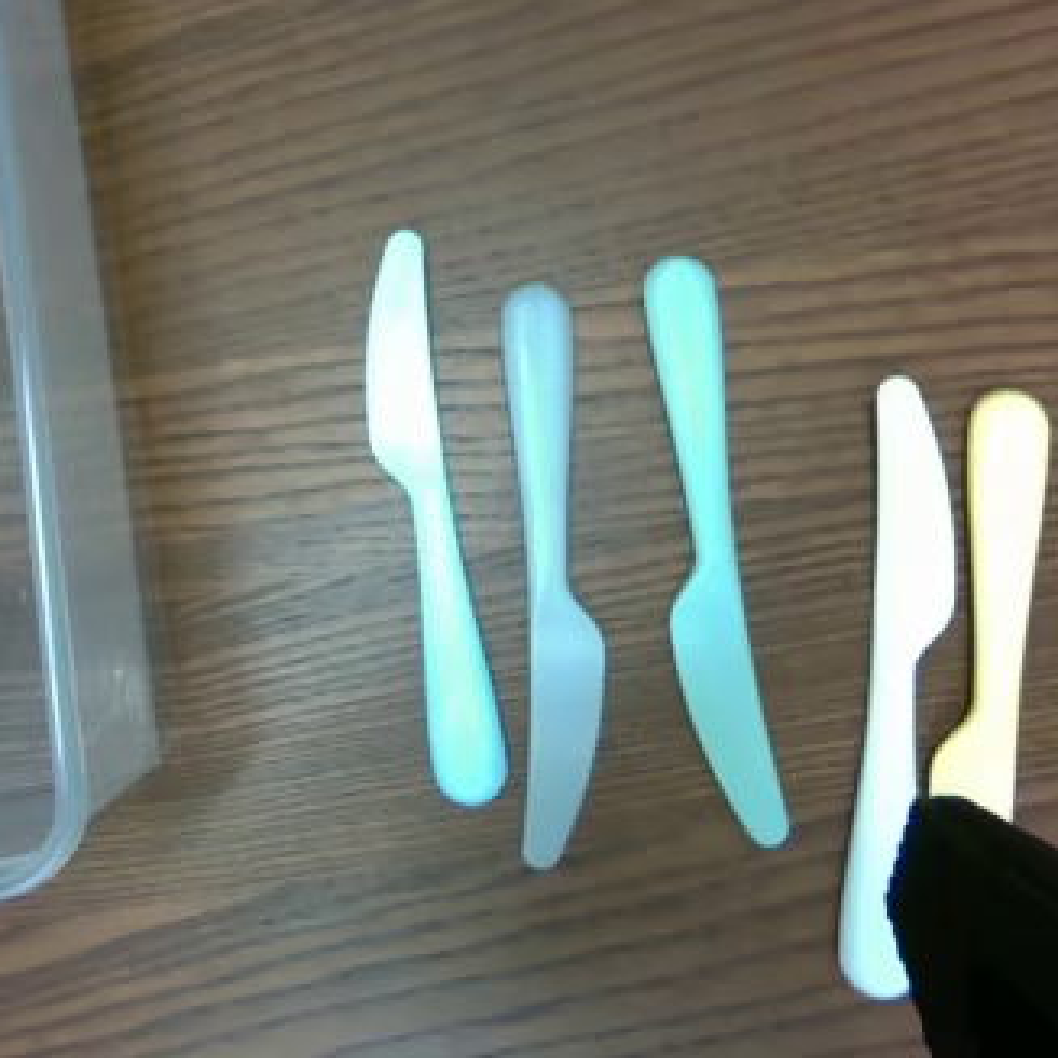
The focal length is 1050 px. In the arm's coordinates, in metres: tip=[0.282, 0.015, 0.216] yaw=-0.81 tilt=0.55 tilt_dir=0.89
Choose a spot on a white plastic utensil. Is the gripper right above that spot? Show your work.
White plastic utensil: pixel (464, 719)
Spot straight below the gripper: (439, 672)
Gap right in the picture ≈ 0.007 m
Gap up in the picture ≈ -0.014 m
Picture right, in the arm's axes = (cos(yaw), sin(yaw)) = (cos(-0.81), sin(-0.81)) = (0.689, -0.724)
Picture up, in the arm's axes = (-sin(yaw), cos(yaw)) = (0.724, 0.689)
Move = gap right · picture right + gap up · picture up = 0.007 · (0.689, -0.724) + (-0.014) · (0.724, 0.689) = (-0.005, -0.015) m
Goal = tip + move = (0.282, 0.015) + (-0.005, -0.015) = (0.277, 0.000) m
Length of the move = √((-0.005)² + (-0.015)²) = 0.016 m
Lined up (within 0.02 m)? 0.016 < 0.02, so yes
